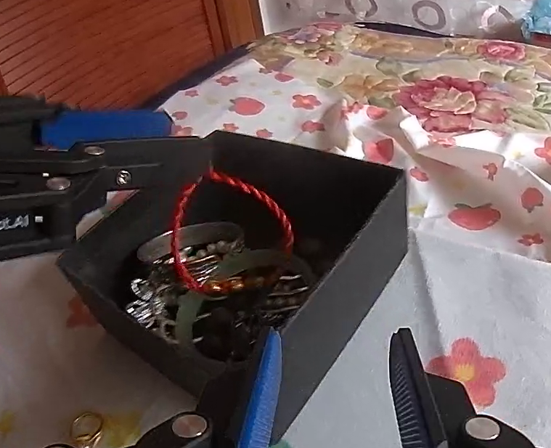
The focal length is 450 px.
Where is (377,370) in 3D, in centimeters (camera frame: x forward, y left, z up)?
(18.5, -4.4, -6.5)

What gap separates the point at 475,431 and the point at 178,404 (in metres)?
0.155

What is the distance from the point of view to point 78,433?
187 mm

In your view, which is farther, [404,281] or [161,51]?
[161,51]

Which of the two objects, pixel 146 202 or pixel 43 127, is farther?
pixel 146 202

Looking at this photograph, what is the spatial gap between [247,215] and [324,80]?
0.875 m

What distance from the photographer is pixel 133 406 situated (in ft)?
0.641

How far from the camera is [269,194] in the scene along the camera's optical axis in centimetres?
25.3

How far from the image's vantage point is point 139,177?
0.147 metres

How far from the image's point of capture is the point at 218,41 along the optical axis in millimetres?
1269

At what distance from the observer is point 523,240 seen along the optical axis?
1.712ft

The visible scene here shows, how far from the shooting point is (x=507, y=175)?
22.90 inches

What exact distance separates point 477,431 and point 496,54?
1203 millimetres

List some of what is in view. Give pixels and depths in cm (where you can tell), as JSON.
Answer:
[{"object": "red cord bracelet", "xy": [233, 229]}, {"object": "black box", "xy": [366, 242], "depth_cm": 17.8}]

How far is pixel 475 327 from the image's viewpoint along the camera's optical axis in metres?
0.189

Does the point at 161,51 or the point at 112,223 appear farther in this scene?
the point at 161,51

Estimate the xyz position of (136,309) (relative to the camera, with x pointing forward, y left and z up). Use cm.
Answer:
(20.9, 6.9, -4.1)

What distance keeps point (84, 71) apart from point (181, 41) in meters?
0.326
